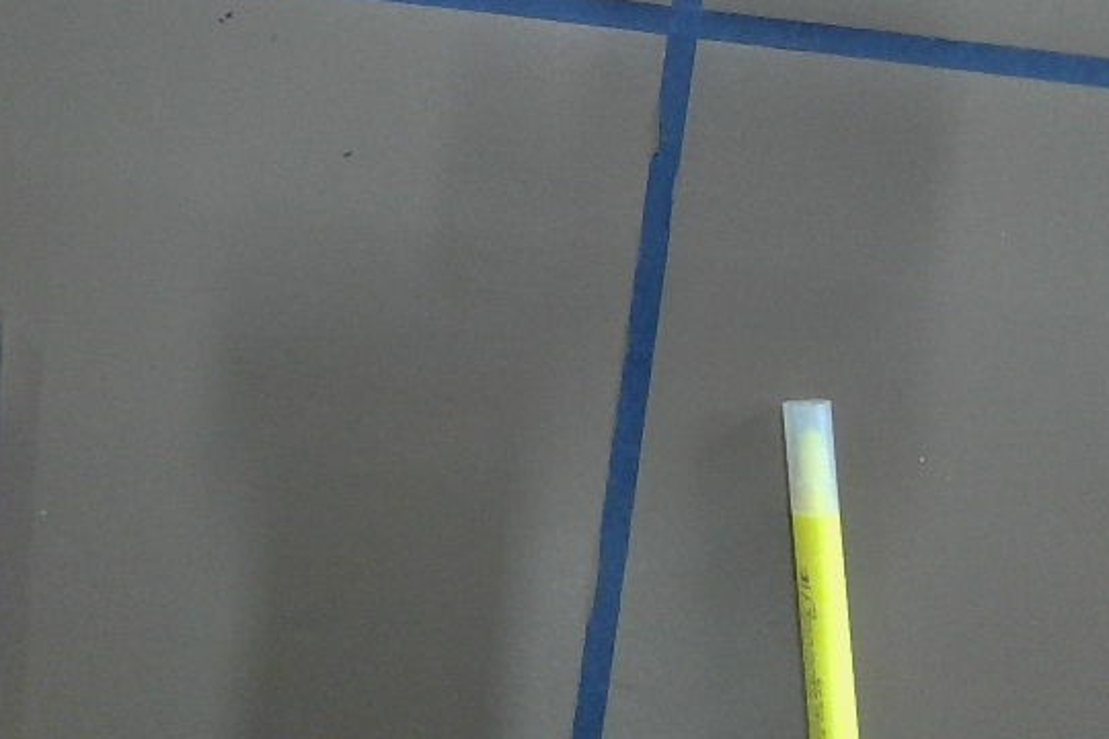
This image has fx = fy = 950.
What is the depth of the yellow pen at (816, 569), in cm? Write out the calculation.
Physical size ~ 1.7 cm
Opposite edges: (793, 572), (844, 567)
Size in the image = sqrt((844 - 793)**2 + (572 - 567)**2) = 51 px
Depth = focal length * physical size / size in the image = 950 * 1.7 / 51 = 31.7 cm
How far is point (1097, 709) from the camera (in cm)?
31.5
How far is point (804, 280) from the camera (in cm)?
32.4
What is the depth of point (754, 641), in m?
0.320
